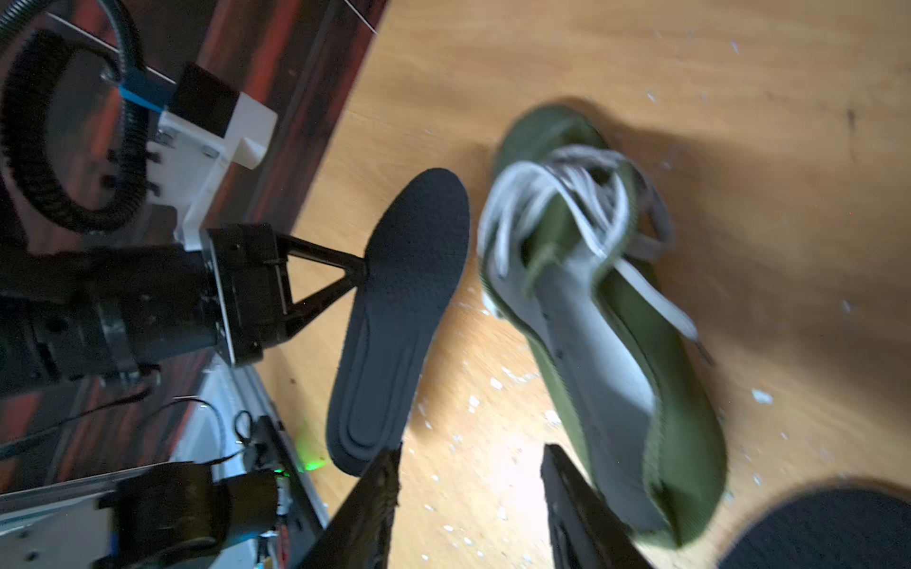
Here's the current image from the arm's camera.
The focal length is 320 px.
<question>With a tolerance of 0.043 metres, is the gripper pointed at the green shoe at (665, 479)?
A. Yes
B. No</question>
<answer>B</answer>
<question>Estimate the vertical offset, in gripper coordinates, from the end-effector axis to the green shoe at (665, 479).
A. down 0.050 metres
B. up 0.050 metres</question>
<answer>A</answer>
